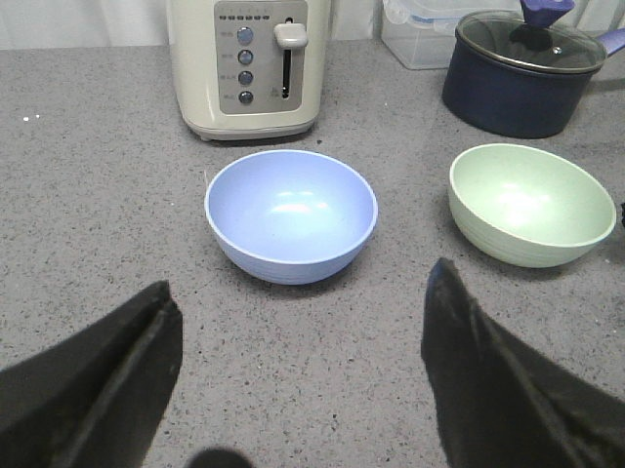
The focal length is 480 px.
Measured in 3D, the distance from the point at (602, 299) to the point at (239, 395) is 0.294 m.
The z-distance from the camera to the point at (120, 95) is 0.573 m.
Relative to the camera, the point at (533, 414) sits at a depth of 0.073 m.
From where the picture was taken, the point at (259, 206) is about 0.417 m away.
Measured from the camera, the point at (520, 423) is 0.076 m away.
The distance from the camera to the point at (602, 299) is 0.388 m.
